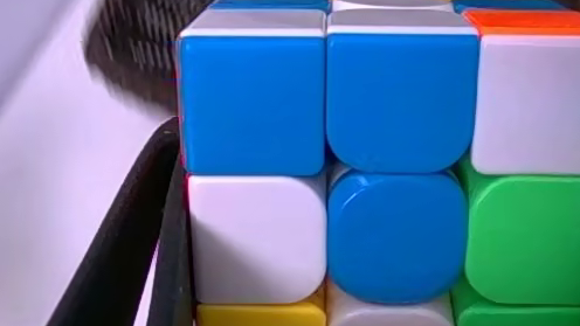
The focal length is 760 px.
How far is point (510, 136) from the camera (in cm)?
10.9
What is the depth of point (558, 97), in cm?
10.7
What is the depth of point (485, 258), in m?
0.115
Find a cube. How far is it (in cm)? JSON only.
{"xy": [398, 198], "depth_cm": 11.2}
